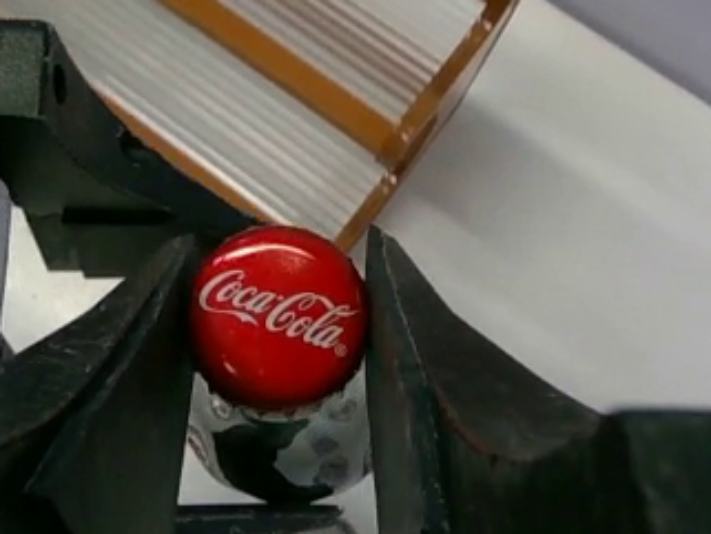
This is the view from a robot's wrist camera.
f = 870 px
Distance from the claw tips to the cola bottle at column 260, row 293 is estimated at 25 millimetres.
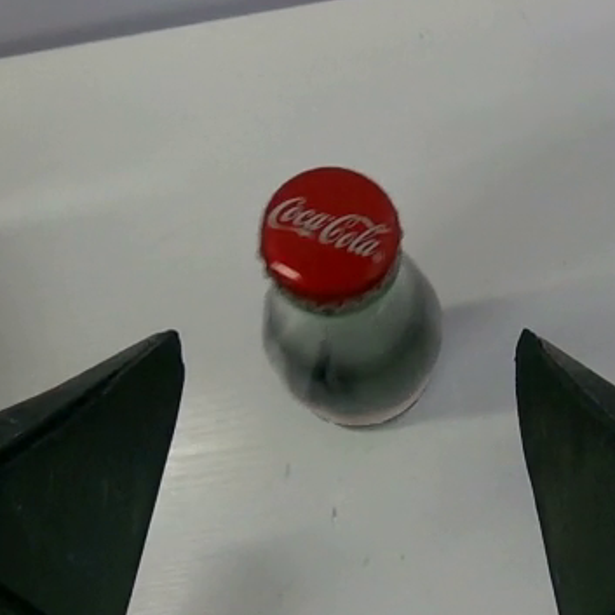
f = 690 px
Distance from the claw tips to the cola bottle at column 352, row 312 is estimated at 18 millimetres.
